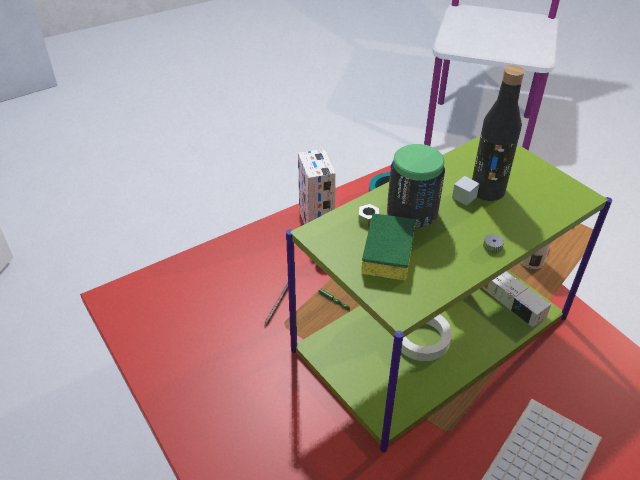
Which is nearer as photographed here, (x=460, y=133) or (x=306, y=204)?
(x=306, y=204)

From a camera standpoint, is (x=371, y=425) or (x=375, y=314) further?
(x=371, y=425)

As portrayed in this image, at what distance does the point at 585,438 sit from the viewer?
1.168 metres

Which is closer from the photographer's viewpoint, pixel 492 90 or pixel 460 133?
pixel 460 133

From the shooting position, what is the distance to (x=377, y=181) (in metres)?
1.629

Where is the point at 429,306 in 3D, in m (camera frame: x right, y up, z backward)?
(0.159, -0.096, -0.991)

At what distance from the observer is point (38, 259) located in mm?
2357

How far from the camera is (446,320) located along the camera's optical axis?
52.11 inches

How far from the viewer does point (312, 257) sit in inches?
42.39

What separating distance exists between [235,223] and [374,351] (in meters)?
1.293

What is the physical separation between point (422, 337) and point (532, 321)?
21.8 cm

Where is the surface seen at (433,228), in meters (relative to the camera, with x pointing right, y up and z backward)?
(0.184, 0.019, -1.112)

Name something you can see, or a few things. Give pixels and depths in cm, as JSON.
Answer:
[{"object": "block", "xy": [465, 190], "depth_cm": 113.7}, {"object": "gear", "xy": [493, 243], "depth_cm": 106.8}]

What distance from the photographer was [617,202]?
2587mm

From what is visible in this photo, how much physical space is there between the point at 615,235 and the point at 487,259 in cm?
160.8

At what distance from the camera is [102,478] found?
1780 millimetres

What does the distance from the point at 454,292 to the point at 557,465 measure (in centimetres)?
37.3

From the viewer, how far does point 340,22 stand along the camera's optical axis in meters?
3.648
